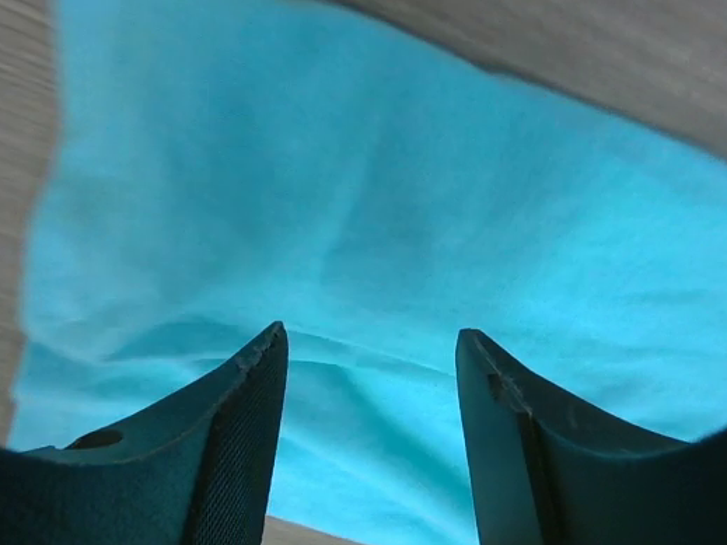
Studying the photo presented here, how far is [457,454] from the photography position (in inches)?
8.46

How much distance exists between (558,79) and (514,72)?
12mm

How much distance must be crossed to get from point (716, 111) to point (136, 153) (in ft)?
0.55

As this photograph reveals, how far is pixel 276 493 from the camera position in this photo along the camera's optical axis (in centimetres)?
22.6

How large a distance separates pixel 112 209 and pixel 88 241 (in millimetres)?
14

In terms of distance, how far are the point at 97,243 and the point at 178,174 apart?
1.42 inches

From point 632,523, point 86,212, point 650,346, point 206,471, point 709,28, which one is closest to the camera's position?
point 632,523

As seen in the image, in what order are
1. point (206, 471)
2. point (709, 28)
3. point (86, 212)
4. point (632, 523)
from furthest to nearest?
point (86, 212) → point (709, 28) → point (206, 471) → point (632, 523)

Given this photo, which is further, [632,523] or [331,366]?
[331,366]

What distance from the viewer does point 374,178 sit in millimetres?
163

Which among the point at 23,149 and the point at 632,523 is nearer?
the point at 632,523

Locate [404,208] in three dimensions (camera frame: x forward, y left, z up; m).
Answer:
(0.167, -0.012, 0.020)

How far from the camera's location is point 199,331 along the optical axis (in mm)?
188

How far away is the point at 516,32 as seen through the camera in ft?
0.47

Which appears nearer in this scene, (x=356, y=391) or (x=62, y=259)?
(x=62, y=259)

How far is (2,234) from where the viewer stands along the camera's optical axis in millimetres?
173

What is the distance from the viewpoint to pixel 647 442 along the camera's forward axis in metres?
0.07

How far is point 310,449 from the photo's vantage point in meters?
0.21

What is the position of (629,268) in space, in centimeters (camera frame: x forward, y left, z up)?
(17.5, -8.7, 0.1)

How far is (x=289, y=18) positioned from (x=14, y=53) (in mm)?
74

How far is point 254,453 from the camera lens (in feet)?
0.36

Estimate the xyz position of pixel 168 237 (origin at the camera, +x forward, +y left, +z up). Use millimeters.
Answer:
(173, 60, 11)
